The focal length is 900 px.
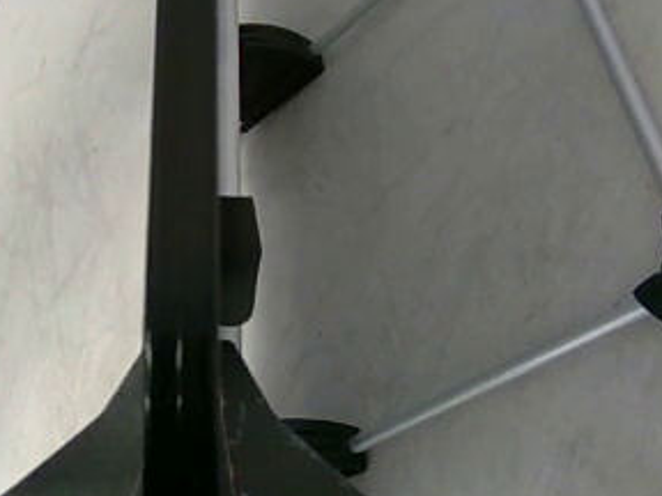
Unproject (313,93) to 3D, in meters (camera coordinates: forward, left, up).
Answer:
(0.324, 0.007, 0.055)

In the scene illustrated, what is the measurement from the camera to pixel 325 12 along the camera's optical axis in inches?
13.23

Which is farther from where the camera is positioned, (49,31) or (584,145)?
(49,31)

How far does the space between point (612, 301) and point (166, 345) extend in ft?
0.44

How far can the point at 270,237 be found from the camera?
1.039ft

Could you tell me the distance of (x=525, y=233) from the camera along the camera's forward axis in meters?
0.23

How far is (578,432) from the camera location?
20.4 cm

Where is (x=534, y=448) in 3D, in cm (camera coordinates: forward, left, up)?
(21.1, -4.5, -4.6)

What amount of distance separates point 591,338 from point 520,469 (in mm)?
34

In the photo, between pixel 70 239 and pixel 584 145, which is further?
pixel 70 239

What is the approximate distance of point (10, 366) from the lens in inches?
18.42

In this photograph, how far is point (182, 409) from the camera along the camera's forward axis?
0.10 metres

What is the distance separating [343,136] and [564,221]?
3.86 inches

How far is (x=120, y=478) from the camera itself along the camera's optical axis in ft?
0.28

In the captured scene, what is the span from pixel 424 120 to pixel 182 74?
0.565ft

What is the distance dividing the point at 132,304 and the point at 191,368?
0.29m

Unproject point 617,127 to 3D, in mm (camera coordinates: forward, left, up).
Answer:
(221, -66, 28)

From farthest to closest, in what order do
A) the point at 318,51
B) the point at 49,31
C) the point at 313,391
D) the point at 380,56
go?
the point at 49,31, the point at 318,51, the point at 380,56, the point at 313,391

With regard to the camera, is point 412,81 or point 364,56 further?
point 364,56

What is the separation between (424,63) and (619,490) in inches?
5.63

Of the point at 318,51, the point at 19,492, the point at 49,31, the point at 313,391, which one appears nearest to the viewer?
the point at 19,492

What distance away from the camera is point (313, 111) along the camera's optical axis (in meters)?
0.32

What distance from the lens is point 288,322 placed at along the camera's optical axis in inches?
11.55
